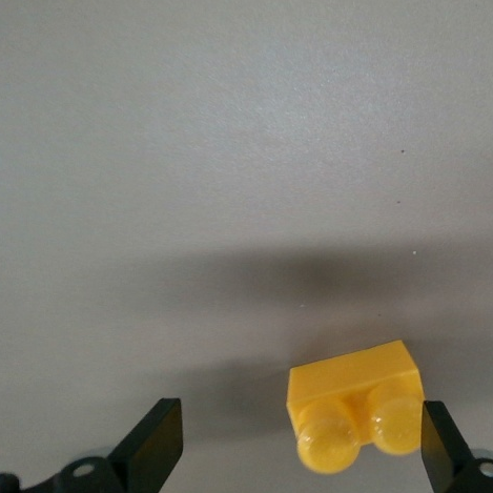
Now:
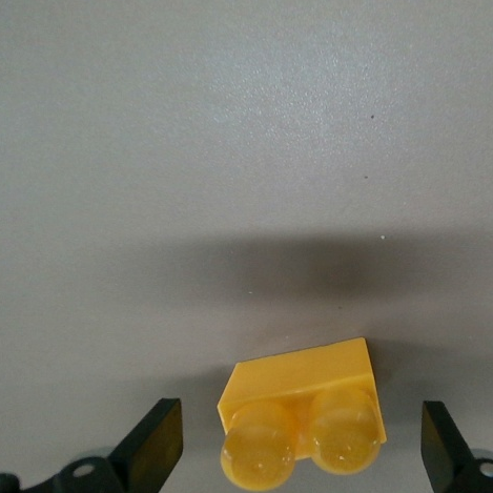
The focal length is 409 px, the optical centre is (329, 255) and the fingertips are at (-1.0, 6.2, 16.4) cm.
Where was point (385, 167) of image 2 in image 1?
[414, 191]
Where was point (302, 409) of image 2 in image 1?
[359, 402]
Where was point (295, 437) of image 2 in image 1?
[358, 426]
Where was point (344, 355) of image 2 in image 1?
[388, 356]
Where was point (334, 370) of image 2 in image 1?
[382, 368]
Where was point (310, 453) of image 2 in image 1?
[372, 439]
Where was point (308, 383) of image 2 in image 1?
[361, 380]
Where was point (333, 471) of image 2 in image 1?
[392, 453]
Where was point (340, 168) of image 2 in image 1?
[371, 191]
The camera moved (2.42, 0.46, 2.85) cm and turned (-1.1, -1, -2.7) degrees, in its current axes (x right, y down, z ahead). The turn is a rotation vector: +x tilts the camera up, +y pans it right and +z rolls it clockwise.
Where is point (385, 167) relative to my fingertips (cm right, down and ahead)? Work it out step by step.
Same point in image 1: (414, 191)
Lens distortion: small
With the camera's turn undone = (414, 191) rotated by (1.1, 1, 2.7) degrees = (425, 187)
Disparity in x = 425 - 385 = 40 px
Pixels from centre = 425 - 329 = 96 px
Depth = (focal length * move right - pixels from centre * move ahead) / disparity = (409 * 2.42 - 96 * 2.85) / 40 = (989.78 - 273.6) / 40 = 716.18 / 40 = 17.9 cm
Right of the camera = (x - centre x) * depth / focal length = (385 - 329) * 17.9 / 409 = 2.5 cm
Down from the camera = (y - centre y) * depth / focal length = (167 - 255) * 17.9 / 409 = -3.9 cm
From the fingertips = (right, down, depth) - fingertips = (2.5, -3.9, 17.9) - (-1.0, 6.2, 16.4) = (3.5, -10.1, 1.5) cm
Between the fingers? no
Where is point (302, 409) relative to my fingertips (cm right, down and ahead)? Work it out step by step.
Same point in image 1: (359, 402)
Lens distortion: small
With the camera's turn undone = (359, 402) rotated by (1.1, 1, 2.7) degrees = (359, 395)
Disparity in x = 359 - 302 = 57 px
Pixels from centre = 359 - 329 = 30 px
Depth = (focal length * move right - pixels from centre * move ahead) / disparity = (409 * 2.42 - 30 * 2.85) / 57 = (989.78 - 85.5) / 57 = 904.28 / 57 = 15.9 cm
Right of the camera = (x - centre x) * depth / focal length = (302 - 329) * 15.9 / 409 = -1.0 cm
Down from the camera = (y - centre y) * depth / focal length = (409 - 255) * 15.9 / 409 = 6.0 cm
From the fingertips = (right, down, depth) - fingertips = (-1.0, 6.0, 15.9) - (-1.0, 6.2, 16.4) = (0.0, -0.2, -0.5) cm
Between the fingers? yes
